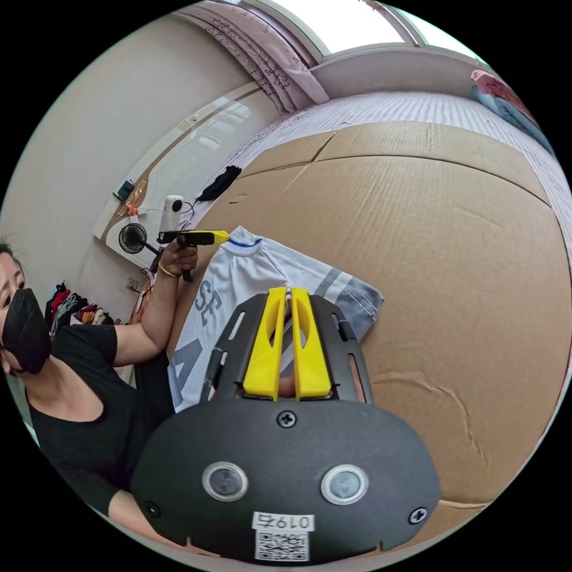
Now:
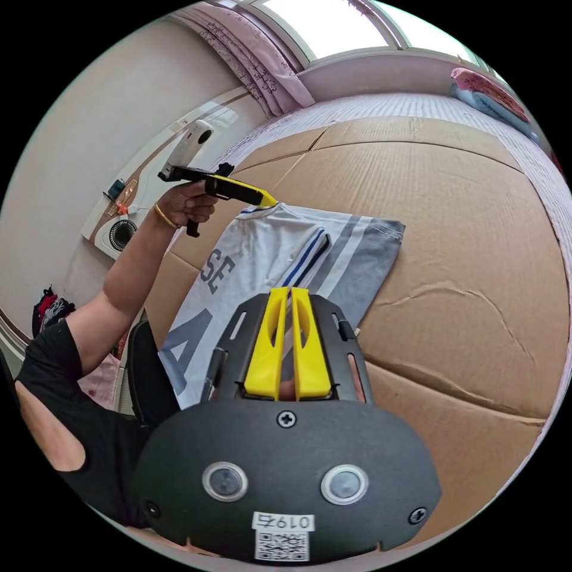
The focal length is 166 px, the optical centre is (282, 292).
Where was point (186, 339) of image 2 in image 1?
[183, 362]
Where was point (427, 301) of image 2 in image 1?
[387, 393]
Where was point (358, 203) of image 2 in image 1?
[348, 248]
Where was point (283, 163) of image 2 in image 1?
[284, 175]
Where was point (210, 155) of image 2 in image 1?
[221, 153]
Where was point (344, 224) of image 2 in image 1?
[322, 282]
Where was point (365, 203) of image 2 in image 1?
[355, 250]
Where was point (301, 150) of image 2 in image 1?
[305, 160]
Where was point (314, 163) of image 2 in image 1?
[313, 180]
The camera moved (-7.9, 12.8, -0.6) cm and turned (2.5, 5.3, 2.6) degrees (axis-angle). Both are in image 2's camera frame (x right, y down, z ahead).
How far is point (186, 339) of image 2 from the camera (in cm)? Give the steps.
In image 1: (183, 362)
Lens distortion: too large to triangulate
Depth by eye: about 43.6 cm
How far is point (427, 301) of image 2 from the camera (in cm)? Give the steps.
In image 1: (387, 393)
Lens distortion: too large to triangulate
Depth by eye: about 18.8 cm
